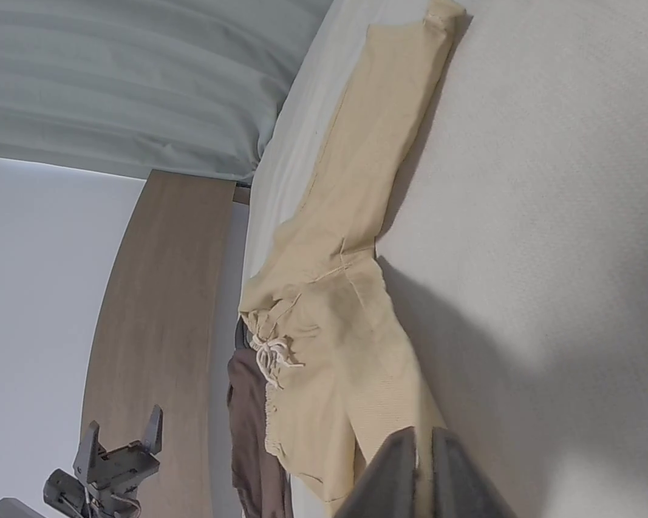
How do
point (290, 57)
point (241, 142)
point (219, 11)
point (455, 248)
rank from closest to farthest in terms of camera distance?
point (455, 248)
point (219, 11)
point (290, 57)
point (241, 142)

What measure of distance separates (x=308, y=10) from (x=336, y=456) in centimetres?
120.3

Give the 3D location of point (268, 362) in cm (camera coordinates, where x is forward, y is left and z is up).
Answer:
(43.1, 8.0, -13.9)

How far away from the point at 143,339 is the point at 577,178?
1168 millimetres

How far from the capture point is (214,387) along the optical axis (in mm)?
976

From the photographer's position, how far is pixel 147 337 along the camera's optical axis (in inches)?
39.40

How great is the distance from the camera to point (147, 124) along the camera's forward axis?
1.23 meters

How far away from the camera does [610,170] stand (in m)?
0.08

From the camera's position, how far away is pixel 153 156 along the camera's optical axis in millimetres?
1336

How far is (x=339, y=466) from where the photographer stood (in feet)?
0.70

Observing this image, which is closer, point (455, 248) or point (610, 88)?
point (610, 88)

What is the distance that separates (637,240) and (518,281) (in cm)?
5.2

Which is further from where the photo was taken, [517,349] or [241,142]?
[241,142]

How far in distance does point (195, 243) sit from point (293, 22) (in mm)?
865

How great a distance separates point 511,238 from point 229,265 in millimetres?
1217

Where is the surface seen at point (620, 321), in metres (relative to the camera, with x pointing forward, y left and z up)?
(0.069, -0.091, -0.020)

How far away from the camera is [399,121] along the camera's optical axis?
20.1 centimetres

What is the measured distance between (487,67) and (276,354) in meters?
0.39

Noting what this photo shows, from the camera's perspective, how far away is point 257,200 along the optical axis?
45.39 inches

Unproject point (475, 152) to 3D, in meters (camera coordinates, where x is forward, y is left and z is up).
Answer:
(0.147, -0.076, 0.057)

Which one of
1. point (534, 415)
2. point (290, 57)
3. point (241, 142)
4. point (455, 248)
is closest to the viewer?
point (534, 415)

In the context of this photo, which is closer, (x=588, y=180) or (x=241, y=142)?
(x=588, y=180)

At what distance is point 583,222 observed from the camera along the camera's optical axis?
86mm
